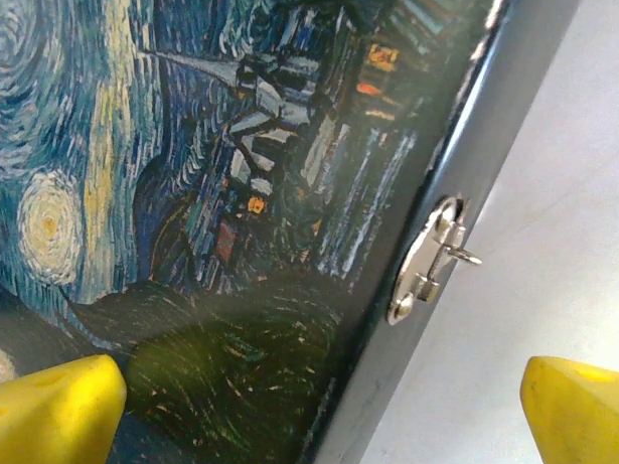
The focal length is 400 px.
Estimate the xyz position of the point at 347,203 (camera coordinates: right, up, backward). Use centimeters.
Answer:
(0.6, 0.5, -6.6)

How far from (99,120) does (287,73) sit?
5.1 centimetres

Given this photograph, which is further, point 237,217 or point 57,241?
point 57,241

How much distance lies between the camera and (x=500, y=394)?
12.8 centimetres

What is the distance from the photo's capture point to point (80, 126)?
95 millimetres

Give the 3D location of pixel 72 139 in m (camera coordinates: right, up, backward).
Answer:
(-0.058, 0.023, -0.097)

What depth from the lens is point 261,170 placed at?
73mm

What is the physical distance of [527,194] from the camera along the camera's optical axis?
4.75 inches

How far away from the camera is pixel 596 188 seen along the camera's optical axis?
112 mm

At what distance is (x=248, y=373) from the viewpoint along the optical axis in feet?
0.257

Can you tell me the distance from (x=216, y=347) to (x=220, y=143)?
0.136 feet

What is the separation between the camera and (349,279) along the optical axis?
0.220 ft

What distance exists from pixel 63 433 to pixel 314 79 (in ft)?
0.264

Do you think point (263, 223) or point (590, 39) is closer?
point (263, 223)

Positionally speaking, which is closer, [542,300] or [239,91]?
[239,91]

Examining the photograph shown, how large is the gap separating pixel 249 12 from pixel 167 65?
2.2cm

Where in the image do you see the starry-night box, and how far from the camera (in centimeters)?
(193, 192), 8.1 centimeters

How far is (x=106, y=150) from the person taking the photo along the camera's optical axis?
92 mm
